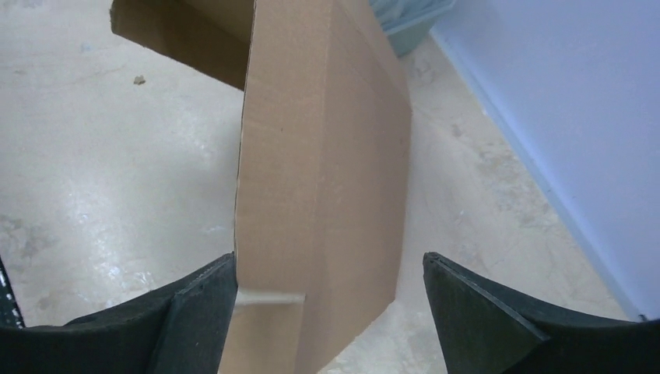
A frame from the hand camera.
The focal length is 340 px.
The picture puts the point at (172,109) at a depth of 0.486 meters.
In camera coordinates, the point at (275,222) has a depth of 0.173 meters.
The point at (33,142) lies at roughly 0.442 meters from the camera.
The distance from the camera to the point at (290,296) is 0.184 meters.
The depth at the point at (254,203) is 0.161 meters.
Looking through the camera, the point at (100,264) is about 0.415 meters away.
